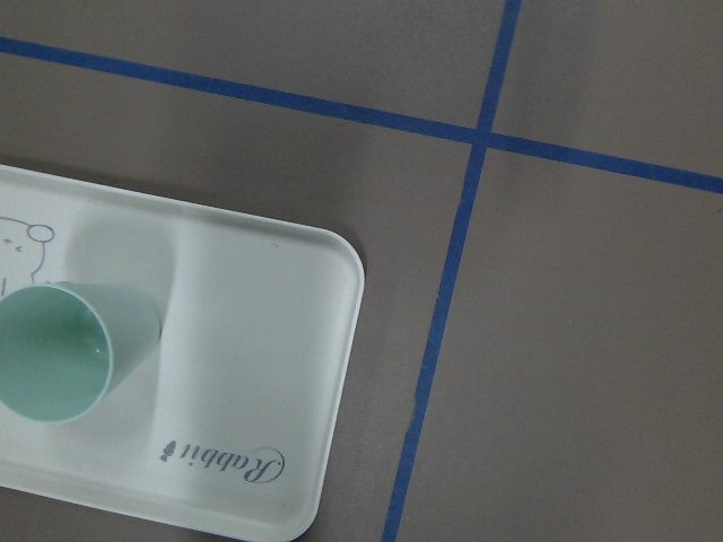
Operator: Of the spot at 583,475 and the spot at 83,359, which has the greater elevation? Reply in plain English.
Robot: Of the spot at 583,475 and the spot at 83,359, the spot at 83,359 is higher.
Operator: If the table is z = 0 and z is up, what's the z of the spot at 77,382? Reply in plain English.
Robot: Relative to the table, the height of the spot at 77,382 is 41 millimeters.
